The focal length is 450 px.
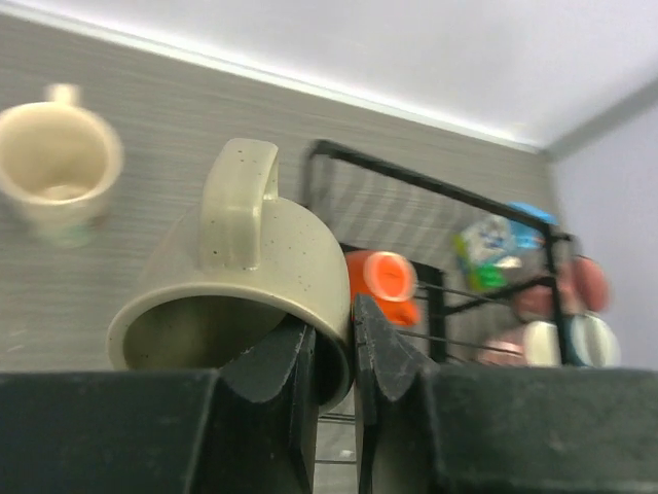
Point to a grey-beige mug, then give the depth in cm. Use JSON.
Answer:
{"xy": [235, 257], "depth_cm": 10.5}

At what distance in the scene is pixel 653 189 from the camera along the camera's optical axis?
2.458 ft

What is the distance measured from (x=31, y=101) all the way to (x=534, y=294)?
0.699 m

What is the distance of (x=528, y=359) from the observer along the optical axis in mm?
550

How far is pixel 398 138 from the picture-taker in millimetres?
744

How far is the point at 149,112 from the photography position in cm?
56.6

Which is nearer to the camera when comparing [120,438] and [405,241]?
[120,438]

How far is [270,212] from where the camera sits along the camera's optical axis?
0.124 m

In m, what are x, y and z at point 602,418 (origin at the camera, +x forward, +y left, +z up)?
(0.032, -0.020, -0.013)

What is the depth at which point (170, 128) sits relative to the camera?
1.873 ft

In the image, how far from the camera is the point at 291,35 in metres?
0.619

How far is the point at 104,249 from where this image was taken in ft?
1.598

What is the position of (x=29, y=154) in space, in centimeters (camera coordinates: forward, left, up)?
(40.7, 27.1, 8.3)

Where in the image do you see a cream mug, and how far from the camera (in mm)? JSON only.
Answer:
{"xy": [49, 170], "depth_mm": 444}

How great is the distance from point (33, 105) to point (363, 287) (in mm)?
308

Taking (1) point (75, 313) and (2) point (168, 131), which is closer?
(1) point (75, 313)

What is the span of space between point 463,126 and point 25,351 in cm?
74.6

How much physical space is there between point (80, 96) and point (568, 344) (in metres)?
0.596
